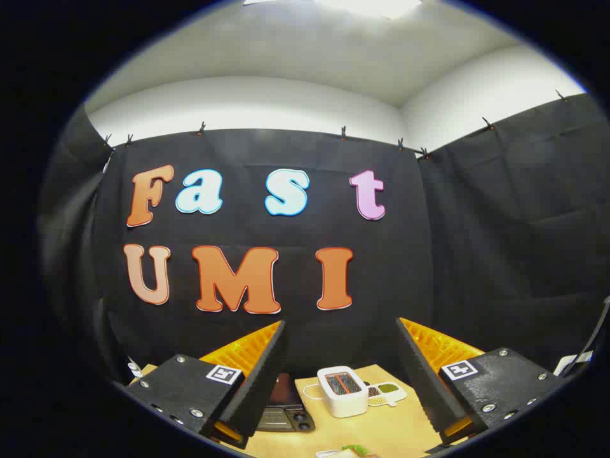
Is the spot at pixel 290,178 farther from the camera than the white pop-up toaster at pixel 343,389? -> Yes
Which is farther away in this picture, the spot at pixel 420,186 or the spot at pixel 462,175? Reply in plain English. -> Between the spot at pixel 420,186 and the spot at pixel 462,175, the object deeper in the scene is the spot at pixel 420,186.
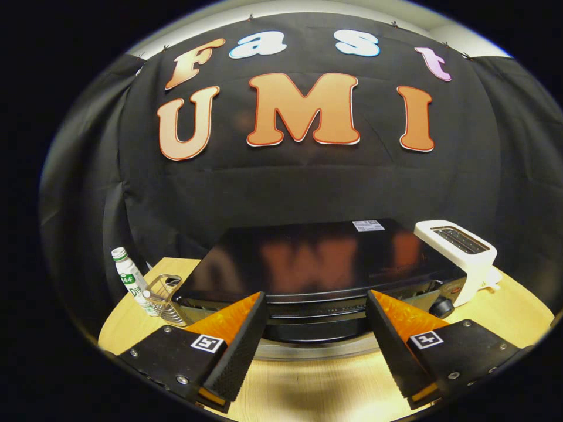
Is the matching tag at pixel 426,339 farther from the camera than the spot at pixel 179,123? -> No
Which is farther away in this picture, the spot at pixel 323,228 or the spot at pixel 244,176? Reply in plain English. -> Between the spot at pixel 323,228 and the spot at pixel 244,176, the object deeper in the scene is the spot at pixel 244,176.
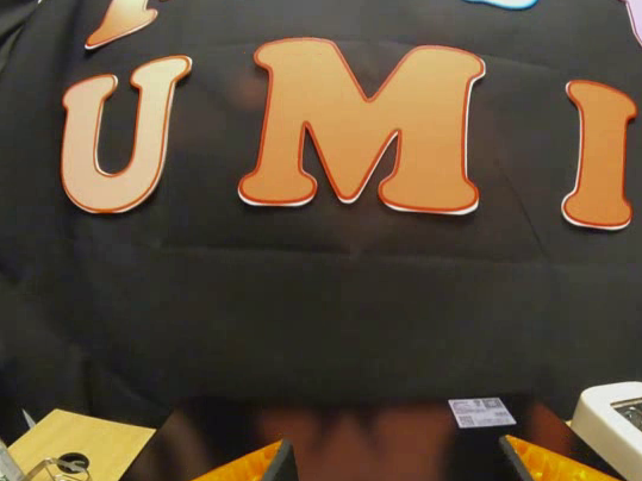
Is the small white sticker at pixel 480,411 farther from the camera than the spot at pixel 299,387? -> No
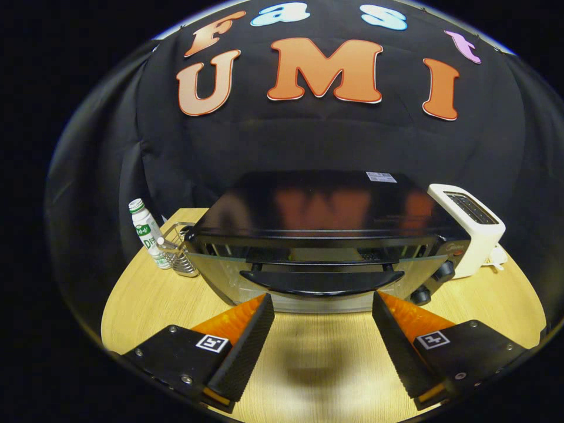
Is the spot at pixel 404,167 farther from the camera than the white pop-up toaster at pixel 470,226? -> Yes
